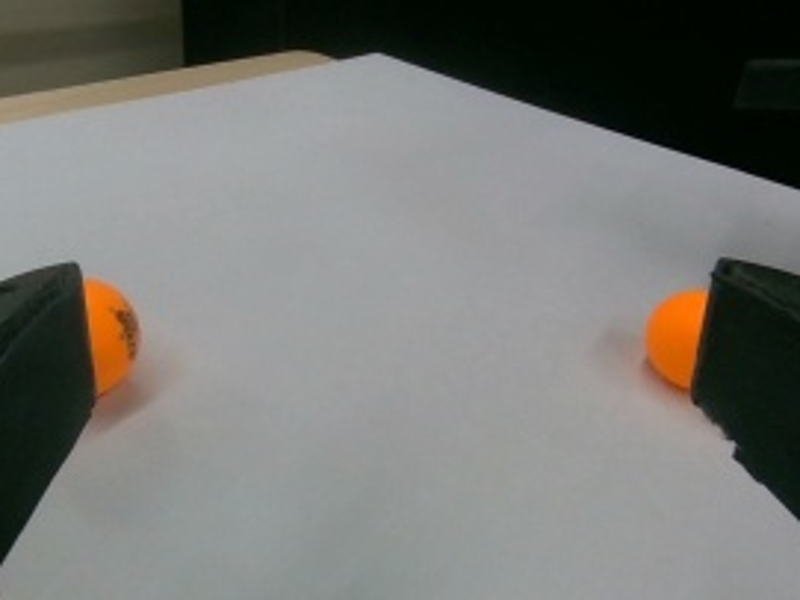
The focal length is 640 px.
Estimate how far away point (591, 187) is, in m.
0.431
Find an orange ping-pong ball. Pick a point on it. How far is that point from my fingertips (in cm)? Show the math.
Where the fingertips would meet: at (382, 287), depth ≈ 11.4 cm
Orange ping-pong ball: at (674, 332), depth ≈ 24.9 cm
Forward = object depth - fingertip depth = 24.9 - 11.4 = 13.5 cm
Right of the fingertips ≈ 12.5 cm
Down from the fingertips ≈ 2.6 cm
Straight-line distance = sqrt(forward^2 + right^2 + down^2) = sqrt(13.5^2 + 12.5^2 + 2.6^2) = 18.6 cm
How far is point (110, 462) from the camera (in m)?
0.199
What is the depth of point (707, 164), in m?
0.500
